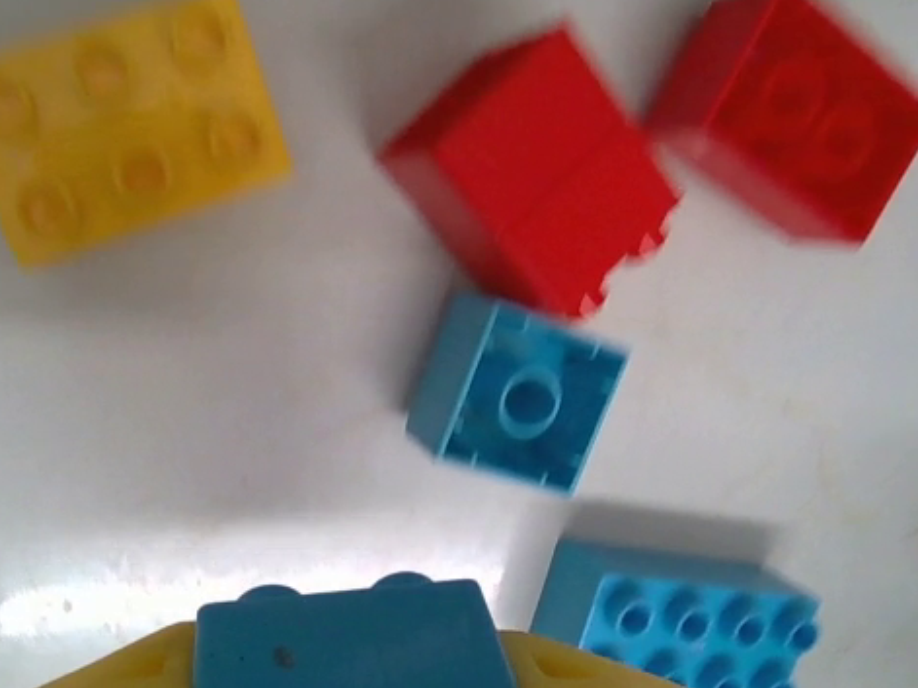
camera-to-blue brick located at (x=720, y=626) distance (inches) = 7
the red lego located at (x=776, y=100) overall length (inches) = 2
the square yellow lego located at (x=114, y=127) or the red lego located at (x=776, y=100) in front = square yellow lego
